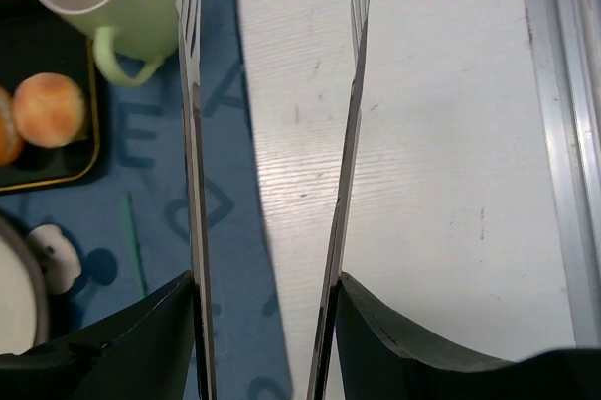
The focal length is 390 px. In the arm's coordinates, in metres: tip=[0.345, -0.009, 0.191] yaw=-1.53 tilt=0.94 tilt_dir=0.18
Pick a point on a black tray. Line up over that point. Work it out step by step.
Black tray: pixel (17, 41)
Spot straight below the gripper: (317, 264)
Offset right in the image ≈ -0.291 m
Offset up in the image ≈ 0.213 m
Image right, in the arm's axes = (cos(yaw), sin(yaw)) = (cos(-1.53), sin(-1.53)) = (0.041, -0.999)
Image up, in the arm's axes = (-sin(yaw), cos(yaw)) = (0.999, 0.041)
Move = offset right × image right + offset up × image up = -0.291 × (0.041, -0.999) + 0.213 × (0.999, 0.041) = (0.201, 0.299) m
Target = tip + move = (0.345, -0.009) + (0.201, 0.299) = (0.546, 0.290) m
Length of the move = √(0.201² + 0.299²) = 0.360 m
Lined up already (within 0.02 m)? 0.360 ≥ 0.02, so no
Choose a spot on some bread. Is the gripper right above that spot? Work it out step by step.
Bread: pixel (50, 108)
Spot straight below the gripper: (317, 264)
Offset right in the image ≈ -0.222 m
Offset up in the image ≈ 0.130 m
Image right, in the arm's axes = (cos(yaw), sin(yaw)) = (cos(-1.53), sin(-1.53)) = (0.041, -0.999)
Image up, in the arm's axes = (-sin(yaw), cos(yaw)) = (0.999, 0.041)
Move = offset right × image right + offset up × image up = -0.222 × (0.041, -0.999) + 0.130 × (0.999, 0.041) = (0.121, 0.227) m
Target = tip + move = (0.345, -0.009) + (0.121, 0.227) = (0.466, 0.218) m
Length of the move = √(0.121² + 0.227²) = 0.257 m
Lined up (within 0.02 m)? 0.257 ≥ 0.02, so no
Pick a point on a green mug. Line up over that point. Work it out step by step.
Green mug: pixel (131, 24)
Spot straight below the gripper: (317, 264)
Offset right in the image ≈ -0.126 m
Offset up in the image ≈ 0.173 m
Image right, in the arm's axes = (cos(yaw), sin(yaw)) = (cos(-1.53), sin(-1.53)) = (0.041, -0.999)
Image up, in the arm's axes = (-sin(yaw), cos(yaw)) = (0.999, 0.041)
Move = offset right × image right + offset up × image up = -0.126 × (0.041, -0.999) + 0.173 × (0.999, 0.041) = (0.168, 0.133) m
Target = tip + move = (0.345, -0.009) + (0.168, 0.133) = (0.513, 0.124) m
Length of the move = √(0.168² + 0.133²) = 0.214 m
Lined up already (within 0.02 m)? 0.214 ≥ 0.02, so no
